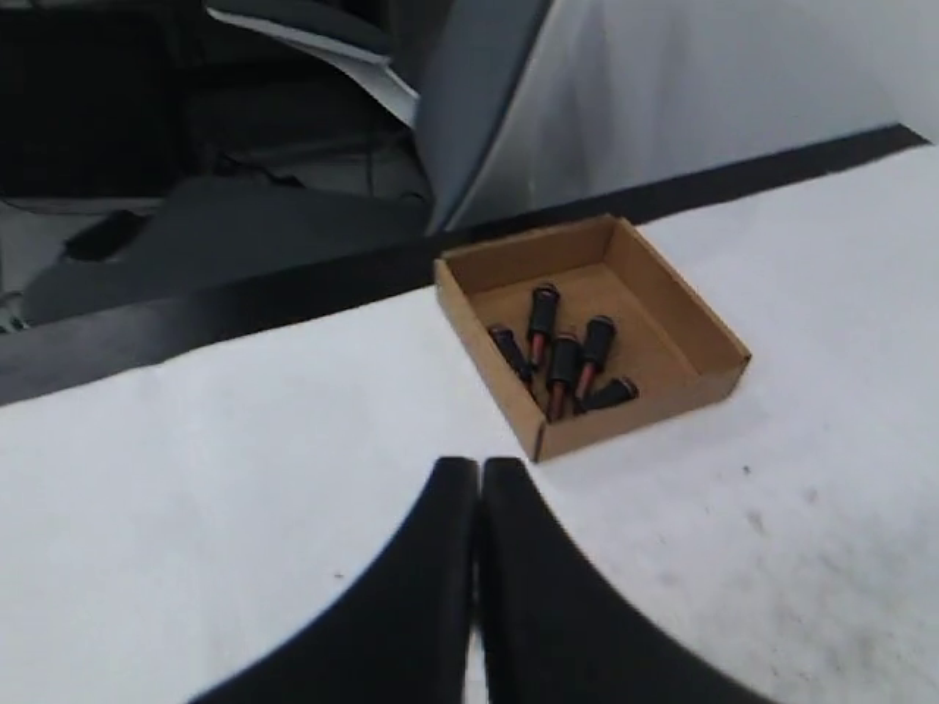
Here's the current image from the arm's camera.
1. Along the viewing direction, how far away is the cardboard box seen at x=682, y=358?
Estimated at 49.5 centimeters.
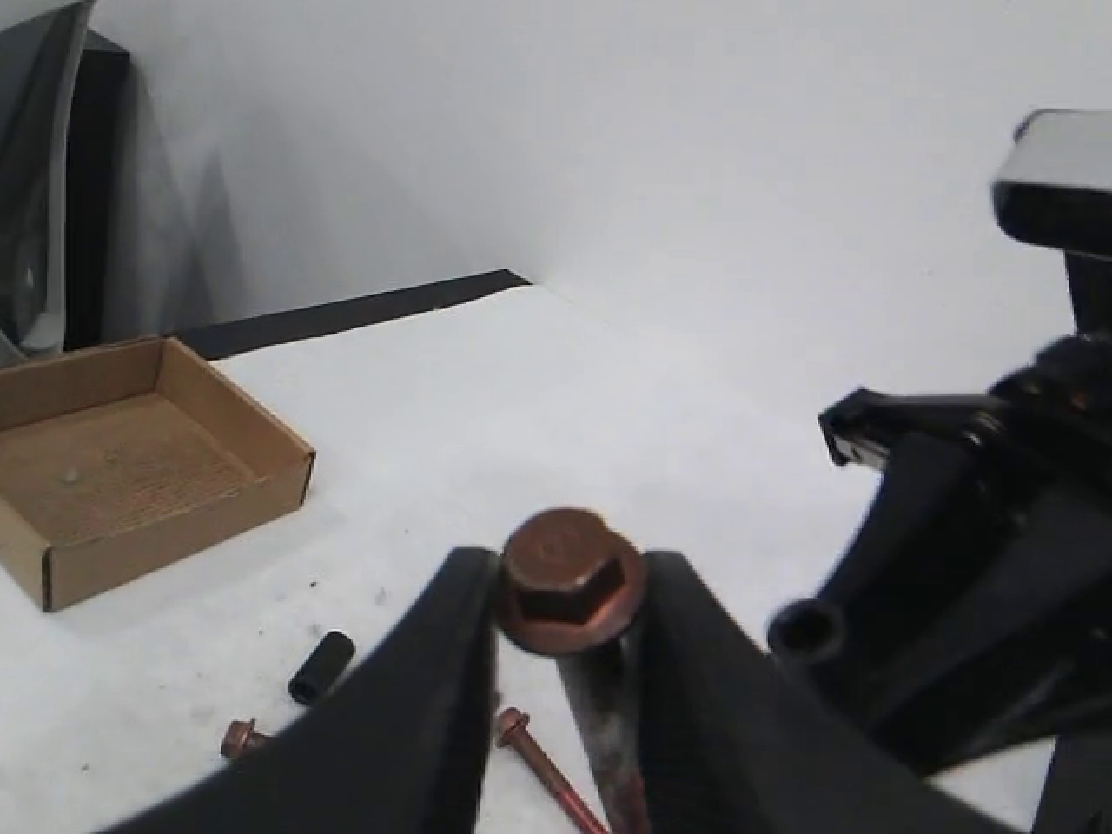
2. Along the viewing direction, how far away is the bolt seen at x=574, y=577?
Estimated at 10.1 centimeters.
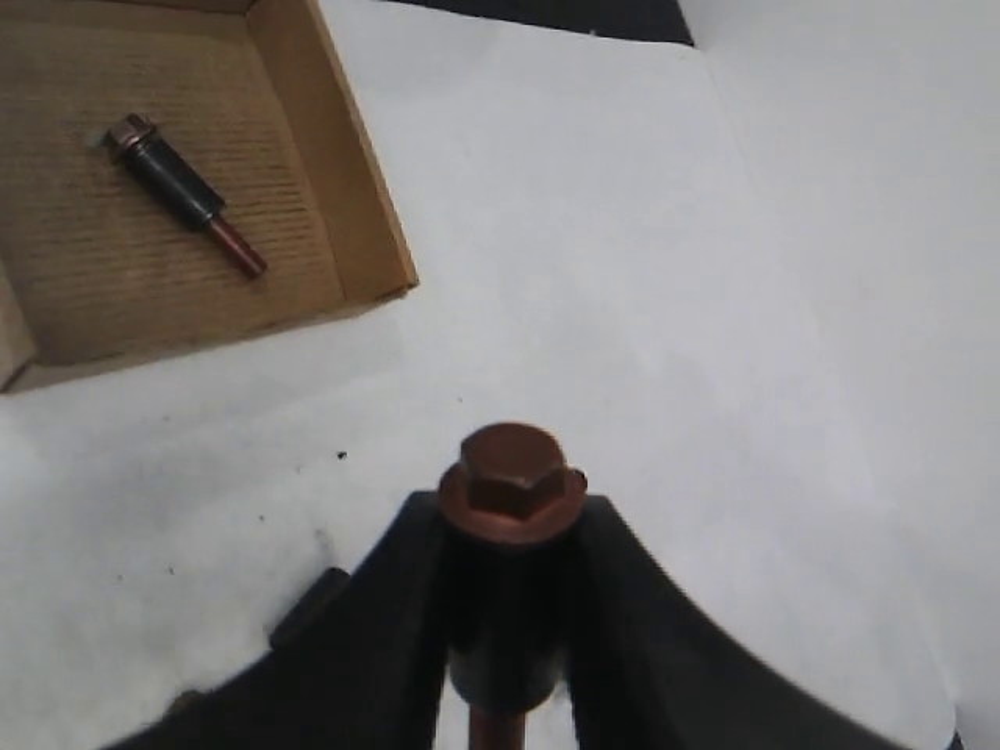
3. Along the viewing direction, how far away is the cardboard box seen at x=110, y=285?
Estimated at 26.8 centimeters.
